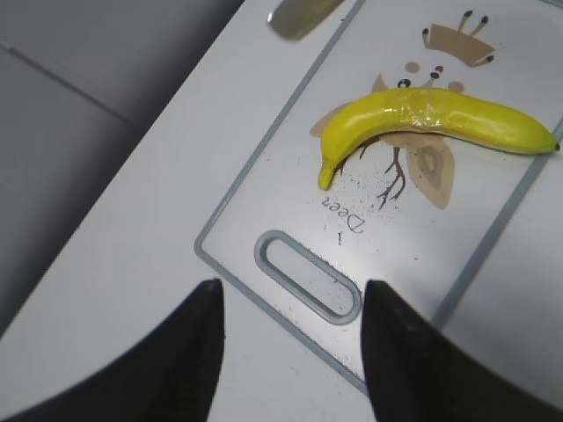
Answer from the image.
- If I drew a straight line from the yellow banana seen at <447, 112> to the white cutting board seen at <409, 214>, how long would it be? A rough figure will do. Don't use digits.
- nine centimetres
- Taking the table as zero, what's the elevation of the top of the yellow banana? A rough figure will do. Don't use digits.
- four centimetres
